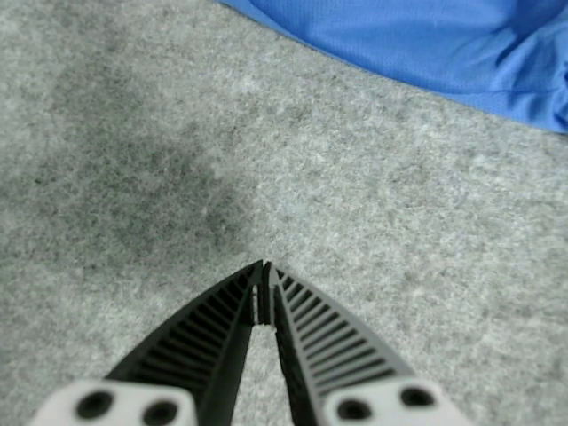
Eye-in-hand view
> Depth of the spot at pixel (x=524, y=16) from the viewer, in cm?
16 centimetres
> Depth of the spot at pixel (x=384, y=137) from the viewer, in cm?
16 centimetres
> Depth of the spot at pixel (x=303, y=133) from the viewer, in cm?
16 centimetres
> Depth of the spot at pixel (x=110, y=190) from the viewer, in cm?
15 centimetres
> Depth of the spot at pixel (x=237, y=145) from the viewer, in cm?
16 centimetres
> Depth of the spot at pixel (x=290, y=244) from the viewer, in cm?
15 centimetres
